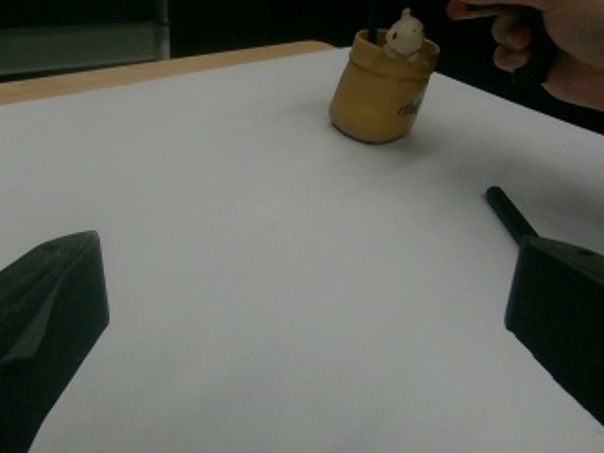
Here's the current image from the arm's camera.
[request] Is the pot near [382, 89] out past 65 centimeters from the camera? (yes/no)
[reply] no
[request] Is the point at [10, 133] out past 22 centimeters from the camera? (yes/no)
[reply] yes
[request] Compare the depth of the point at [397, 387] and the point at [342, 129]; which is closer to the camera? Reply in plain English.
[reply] From the camera's viewpoint, the closer of the point at [397, 387] and the point at [342, 129] is the point at [397, 387].
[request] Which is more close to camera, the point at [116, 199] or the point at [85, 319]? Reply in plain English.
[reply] In the comparison between the point at [116, 199] and the point at [85, 319], the closer to the camera is the point at [85, 319].
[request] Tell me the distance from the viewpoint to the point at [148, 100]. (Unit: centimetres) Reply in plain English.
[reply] From the look of it, the point at [148, 100] is 37.0 centimeters from the camera.
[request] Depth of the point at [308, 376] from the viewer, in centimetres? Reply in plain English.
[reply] The point at [308, 376] is at a depth of 18.3 centimeters.
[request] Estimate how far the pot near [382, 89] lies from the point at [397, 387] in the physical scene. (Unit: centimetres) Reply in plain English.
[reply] The distance from the point at [397, 387] to the pot near [382, 89] is 23.9 centimeters.
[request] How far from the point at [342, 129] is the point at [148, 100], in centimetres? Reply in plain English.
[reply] The estimated distance from the point at [342, 129] to the point at [148, 100] is 18.2 centimeters.
